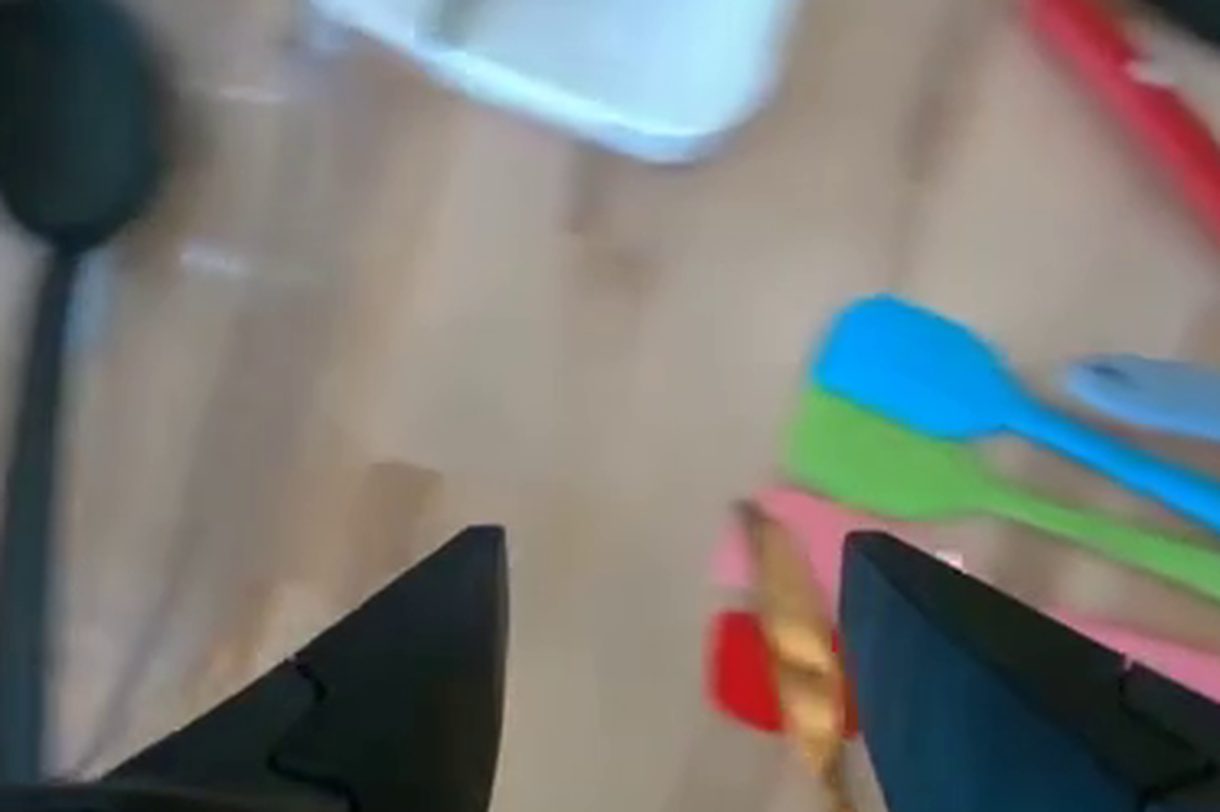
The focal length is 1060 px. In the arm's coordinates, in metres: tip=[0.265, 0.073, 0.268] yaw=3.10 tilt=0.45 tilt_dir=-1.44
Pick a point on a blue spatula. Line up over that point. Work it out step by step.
Blue spatula: pixel (934, 379)
Where the gripper would land: (677, 515)
Error right in the image ~ 0.088 m
Error up in the image ~ 0.046 m
Image right, in the arm's axes = (cos(yaw), sin(yaw)) = (cos(3.10), sin(3.10)) = (-0.999, 0.042)
Image up, in the arm's axes = (-sin(yaw), cos(yaw)) = (-0.042, -0.999)
Move = error right * image right + error up * image up = 0.088 * (-0.999, 0.042) + 0.046 * (-0.042, -0.999) = (-0.090, -0.042) m
New position = tip + move = (0.265, 0.073) + (-0.090, -0.042) = (0.175, 0.031) m
Length of the move = sqrt((-0.090)**2 + (-0.042)**2) = 0.099 m
Lined up before moving (within 0.02 m)? 0.099 >= 0.02, so no
